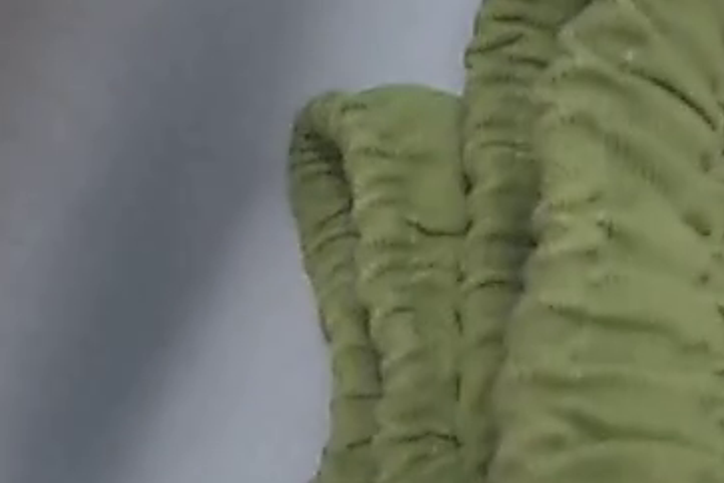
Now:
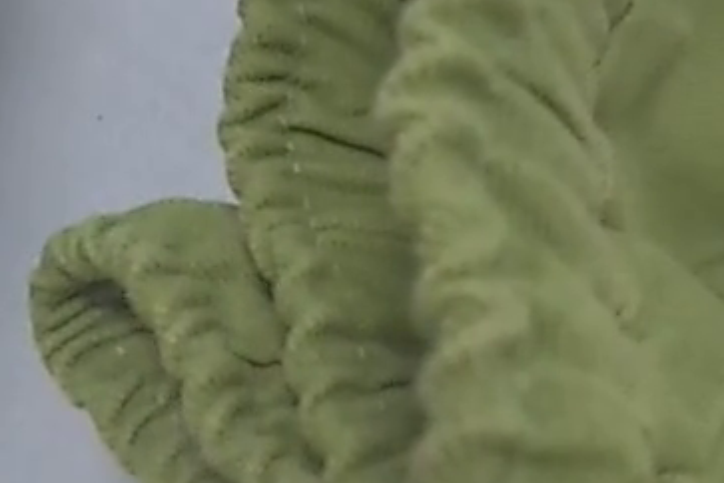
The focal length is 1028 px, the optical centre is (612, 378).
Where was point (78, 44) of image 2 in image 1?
out of view
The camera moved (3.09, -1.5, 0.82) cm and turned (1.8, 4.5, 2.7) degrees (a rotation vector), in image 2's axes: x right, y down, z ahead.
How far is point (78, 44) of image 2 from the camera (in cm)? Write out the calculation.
In image 1: out of view, so can't triangulate
Depth by eye ≈ 13.0 cm
